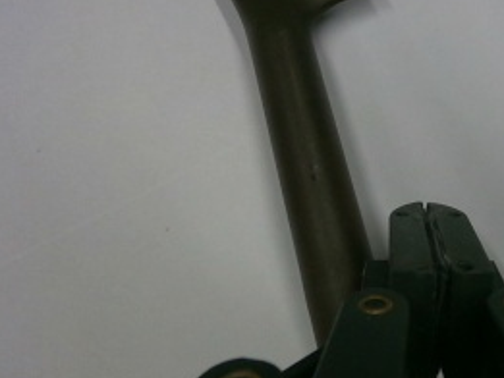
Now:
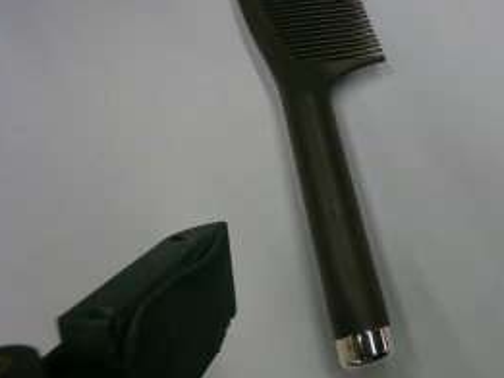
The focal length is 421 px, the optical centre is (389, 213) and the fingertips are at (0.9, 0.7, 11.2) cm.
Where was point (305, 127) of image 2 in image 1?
[277, 69]
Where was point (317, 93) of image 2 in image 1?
[292, 26]
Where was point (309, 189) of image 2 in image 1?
[283, 148]
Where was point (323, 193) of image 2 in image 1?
[300, 151]
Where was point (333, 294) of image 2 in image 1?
[314, 288]
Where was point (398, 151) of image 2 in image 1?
[400, 101]
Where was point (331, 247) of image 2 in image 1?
[310, 222]
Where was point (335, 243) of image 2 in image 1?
[315, 217]
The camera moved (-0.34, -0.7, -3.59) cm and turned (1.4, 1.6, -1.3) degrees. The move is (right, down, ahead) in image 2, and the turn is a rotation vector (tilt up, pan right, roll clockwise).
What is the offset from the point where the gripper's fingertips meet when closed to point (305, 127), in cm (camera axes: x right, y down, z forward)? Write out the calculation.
In image 1: (277, 69)
Lens distortion: small
With the camera's turn undone = (277, 69) rotated by (-1.4, -1.6, 1.3) degrees = (268, 77)
Shift in y = 77 - 127 = -50 px
Pixels from centre = 77 - 213 = -136 px
Depth = (focal length * move down - pixels from centre * move ahead) / shift = (421 * (-0.7) - (-136) * (-3.59)) / (-50) = (-294.7 - 488.24) / (-50) = -782.94 / (-50) = 15.7 cm
Right of the camera = (x - centre x) * depth / focal length = (305 - 389) * 15.7 / 421 = -3.1 cm
Down from the camera = (y - centre y) * depth / focal length = (127 - 213) * 15.7 / 421 = -3.2 cm
Offset = (right, down, depth) - fingertips = (-3.1, -3.2, 15.7) - (0.9, 0.7, 11.2) = (-4.0, -3.9, 4.5) cm
Would closing now pinch that exact spot? no
